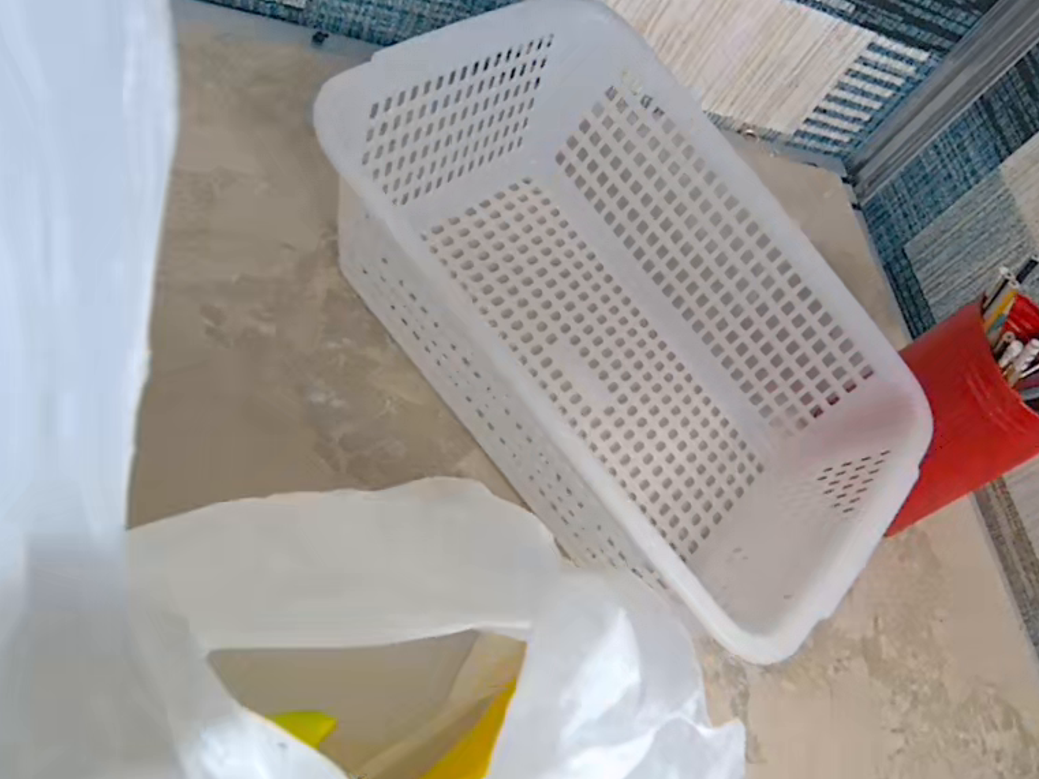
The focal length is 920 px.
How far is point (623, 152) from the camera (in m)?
0.631
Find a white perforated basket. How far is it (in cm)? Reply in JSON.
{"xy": [571, 254], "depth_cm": 64.5}
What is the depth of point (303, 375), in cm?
50.3
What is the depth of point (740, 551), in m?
0.578
